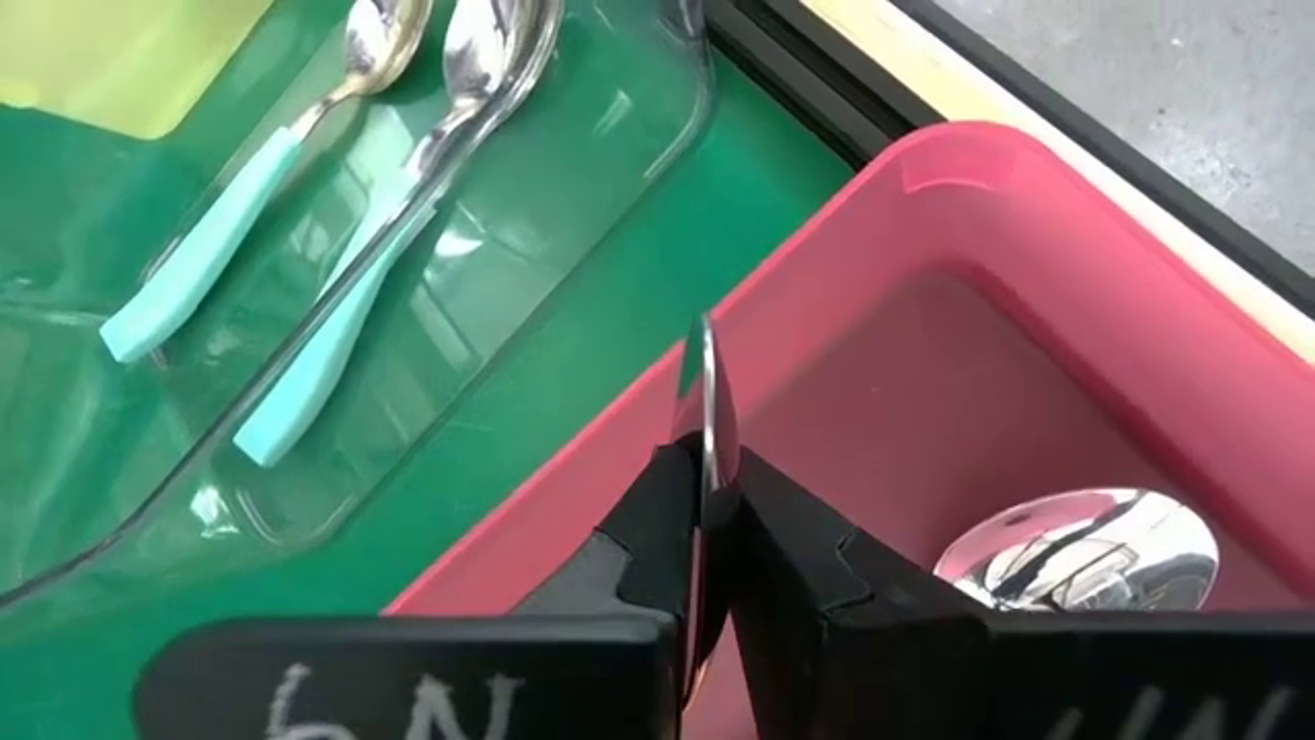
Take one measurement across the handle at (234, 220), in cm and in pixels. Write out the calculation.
Actual size ≈ 10.9 cm
Endpoints: (116, 356), (301, 144)
Apparent size = √((301 - 116)² + (356 - 144)²) = 281 px
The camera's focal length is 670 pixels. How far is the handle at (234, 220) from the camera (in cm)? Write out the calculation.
Depth = focal length × actual size / apparent size = 670 × 10.9 / 281 = 26.0 cm
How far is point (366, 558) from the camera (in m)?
0.227
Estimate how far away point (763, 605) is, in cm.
7.9
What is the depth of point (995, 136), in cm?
12.2
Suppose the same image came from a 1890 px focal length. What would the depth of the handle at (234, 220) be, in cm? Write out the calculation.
Depth = focal length × actual size / apparent size = 1890 × 10.9 / 281 = 73.3 cm
